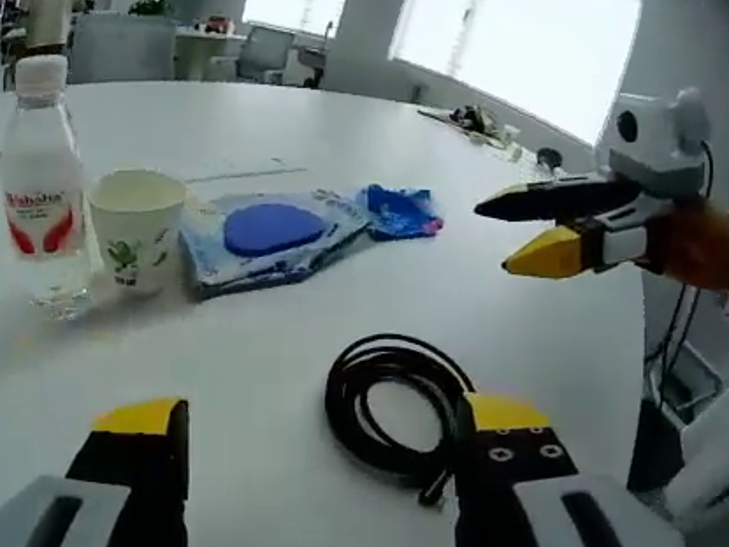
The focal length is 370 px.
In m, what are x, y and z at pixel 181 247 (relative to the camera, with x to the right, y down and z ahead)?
(-0.165, -0.022, 0.307)

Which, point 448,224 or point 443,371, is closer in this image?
point 443,371

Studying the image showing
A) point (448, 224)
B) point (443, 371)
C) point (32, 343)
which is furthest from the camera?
point (448, 224)

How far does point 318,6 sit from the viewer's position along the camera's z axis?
9.441 ft

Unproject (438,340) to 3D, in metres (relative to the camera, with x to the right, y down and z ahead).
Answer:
(0.066, 0.060, 0.324)

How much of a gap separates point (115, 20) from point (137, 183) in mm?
1452

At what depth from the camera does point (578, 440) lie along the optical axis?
267 mm

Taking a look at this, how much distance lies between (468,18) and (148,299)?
276.8 cm

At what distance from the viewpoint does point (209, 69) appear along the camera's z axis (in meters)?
2.611

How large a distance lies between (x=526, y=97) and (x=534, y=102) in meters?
0.070

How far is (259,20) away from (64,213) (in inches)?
174.63

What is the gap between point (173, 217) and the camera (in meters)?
0.224

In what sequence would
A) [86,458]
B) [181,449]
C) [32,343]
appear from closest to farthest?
[86,458] → [181,449] → [32,343]

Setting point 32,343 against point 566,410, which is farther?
point 566,410

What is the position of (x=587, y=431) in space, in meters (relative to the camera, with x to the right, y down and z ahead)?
(0.211, 0.151, 0.278)

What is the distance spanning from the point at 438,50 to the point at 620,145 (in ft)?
8.734

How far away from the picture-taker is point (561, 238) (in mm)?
194

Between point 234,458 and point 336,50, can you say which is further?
point 336,50

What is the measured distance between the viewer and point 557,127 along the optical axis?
1995 millimetres

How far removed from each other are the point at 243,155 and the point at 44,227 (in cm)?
40.0

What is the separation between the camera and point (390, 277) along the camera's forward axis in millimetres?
381

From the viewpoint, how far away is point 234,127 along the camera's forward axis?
614 millimetres

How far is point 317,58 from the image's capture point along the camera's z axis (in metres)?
2.643
